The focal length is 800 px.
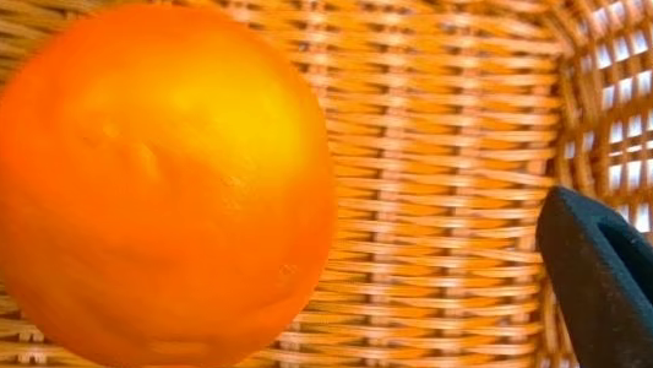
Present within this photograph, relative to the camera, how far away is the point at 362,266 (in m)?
0.224

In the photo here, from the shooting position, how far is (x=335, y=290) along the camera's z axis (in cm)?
22.1

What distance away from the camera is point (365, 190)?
0.743 feet

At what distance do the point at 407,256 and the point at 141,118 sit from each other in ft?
0.352

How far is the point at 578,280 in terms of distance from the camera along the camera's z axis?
0.120 meters

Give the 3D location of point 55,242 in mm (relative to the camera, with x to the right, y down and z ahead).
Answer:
(-51, 11, 144)

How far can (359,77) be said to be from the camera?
22.8 centimetres

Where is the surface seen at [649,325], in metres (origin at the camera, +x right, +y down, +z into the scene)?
(0.037, 0.017, 0.100)

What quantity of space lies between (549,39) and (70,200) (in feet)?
0.526

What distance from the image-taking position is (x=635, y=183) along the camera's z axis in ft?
0.769

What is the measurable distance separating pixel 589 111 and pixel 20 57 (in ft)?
0.522

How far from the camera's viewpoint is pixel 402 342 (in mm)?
228

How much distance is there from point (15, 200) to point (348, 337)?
0.108 metres

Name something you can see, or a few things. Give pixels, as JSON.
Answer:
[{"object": "orange", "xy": [156, 187]}]

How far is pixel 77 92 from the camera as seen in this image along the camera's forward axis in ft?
0.475
